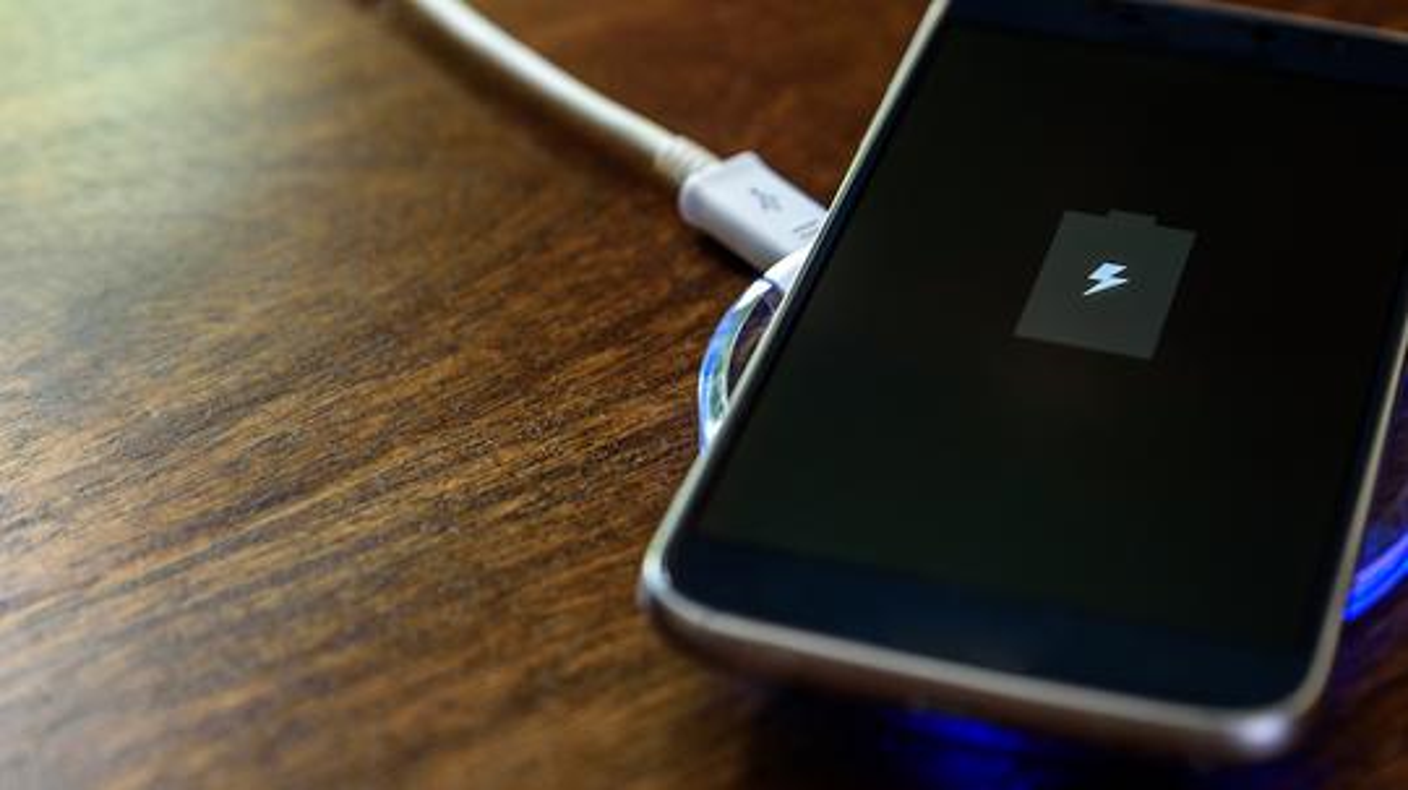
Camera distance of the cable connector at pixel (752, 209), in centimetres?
~36 cm
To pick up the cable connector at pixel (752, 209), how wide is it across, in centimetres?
~1 cm
